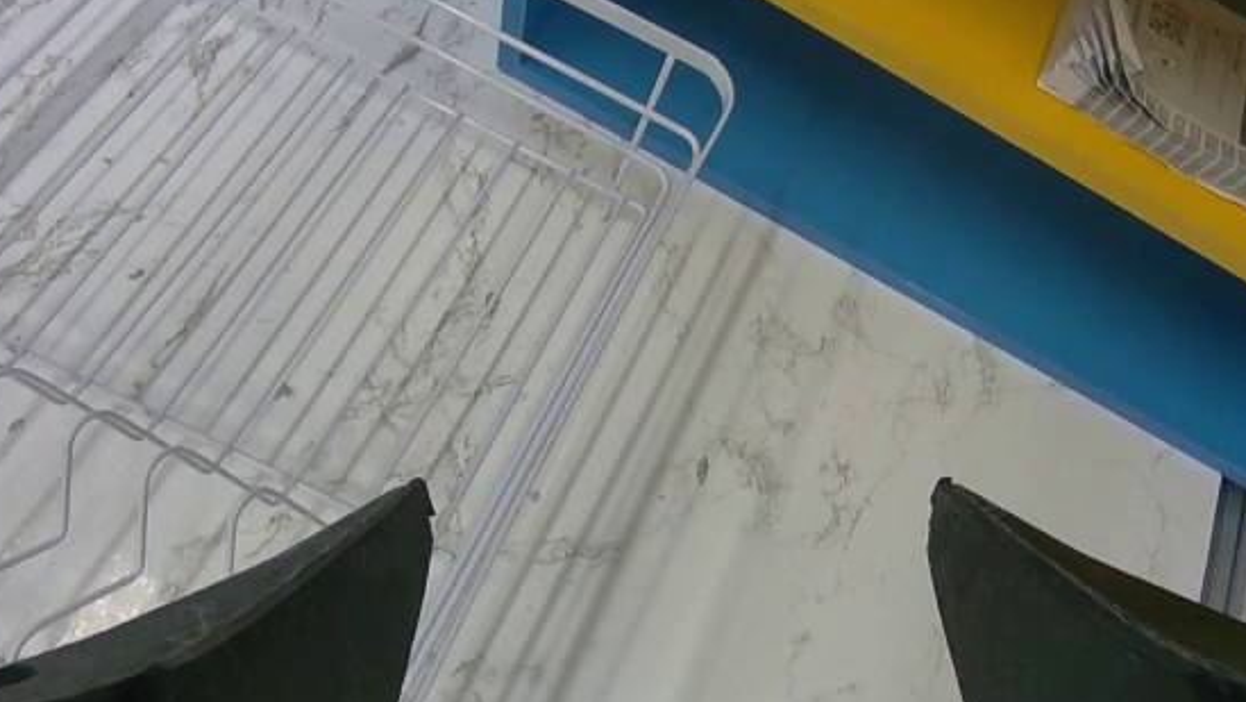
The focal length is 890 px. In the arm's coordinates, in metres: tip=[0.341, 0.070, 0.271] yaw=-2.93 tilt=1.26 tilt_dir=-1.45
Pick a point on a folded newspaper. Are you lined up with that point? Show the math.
Folded newspaper: at (1238, 69)
Spot straight below the gripper: (528, 655)
Offset right in the image ≈ 0.280 m
Offset up in the image ≈ 0.237 m
Image right, in the arm's axes = (cos(yaw), sin(yaw)) = (cos(-2.93), sin(-2.93)) = (-0.978, -0.210)
Image up, in the arm's axes = (-sin(yaw), cos(yaw)) = (0.210, -0.978)
Move = offset right × image right + offset up × image up = 0.280 × (-0.978, -0.210) + 0.237 × (0.210, -0.978) = (-0.224, -0.291) m
Goal = tip + move = (0.341, 0.070) + (-0.224, -0.291) = (0.117, -0.221) m
Length of the move = √((-0.224)² + (-0.291)²) = 0.367 m
Lined up (within 0.02 m)? 0.367 ≥ 0.02, so no
